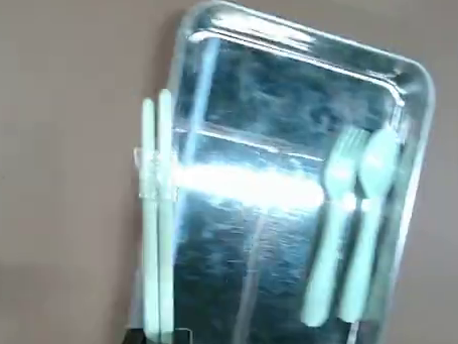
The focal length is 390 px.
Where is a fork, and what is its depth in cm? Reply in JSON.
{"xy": [338, 175], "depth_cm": 31.0}
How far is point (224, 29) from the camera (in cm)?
27.4
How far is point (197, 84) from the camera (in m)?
0.28
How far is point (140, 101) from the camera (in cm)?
27.1
